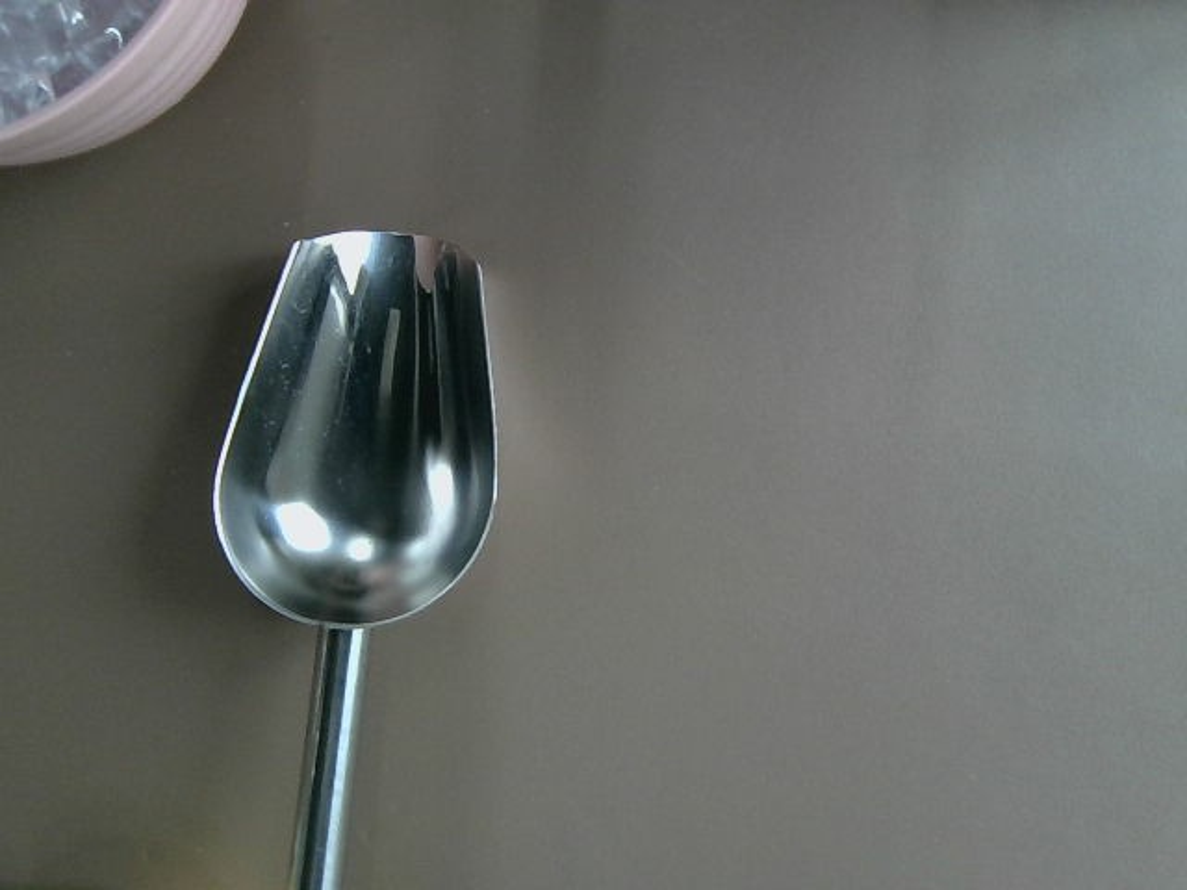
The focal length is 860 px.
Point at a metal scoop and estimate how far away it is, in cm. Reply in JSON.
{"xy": [357, 464], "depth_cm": 31.8}
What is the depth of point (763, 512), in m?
0.344
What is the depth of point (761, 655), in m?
0.347
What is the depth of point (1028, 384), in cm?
34.3
